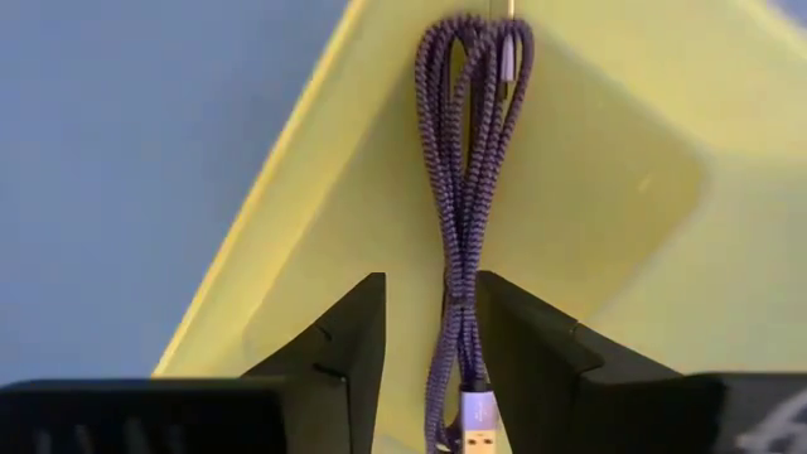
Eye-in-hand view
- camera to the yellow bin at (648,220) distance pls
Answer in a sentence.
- The camera is separated from the yellow bin by 0.141 m.
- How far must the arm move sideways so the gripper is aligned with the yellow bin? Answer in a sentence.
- I need to move sideways to line up with the yellow bin, and the move is 0.074 m to the right.
